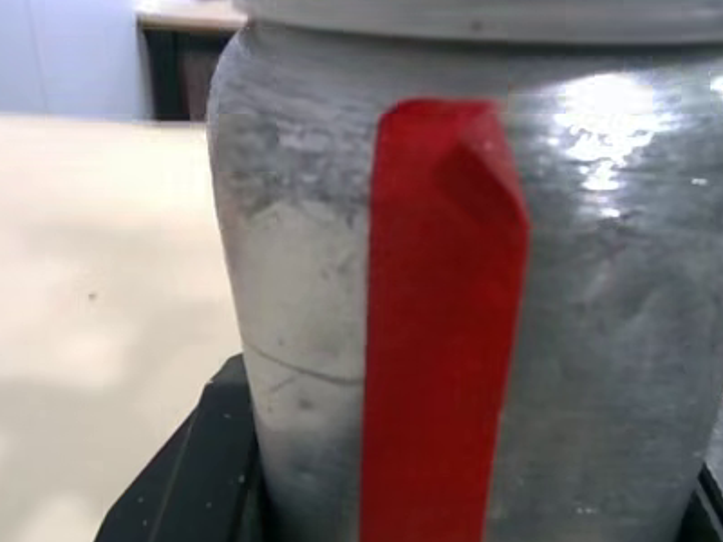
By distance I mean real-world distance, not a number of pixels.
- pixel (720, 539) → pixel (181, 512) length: 4.6 cm.
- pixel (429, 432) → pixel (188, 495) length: 2.3 cm.
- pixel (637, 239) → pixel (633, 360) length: 0.9 cm.
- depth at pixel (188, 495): 6.3 cm.
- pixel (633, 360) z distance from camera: 5.3 cm.
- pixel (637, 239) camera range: 5.3 cm.
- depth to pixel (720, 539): 5.8 cm.
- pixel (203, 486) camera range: 6.4 cm.
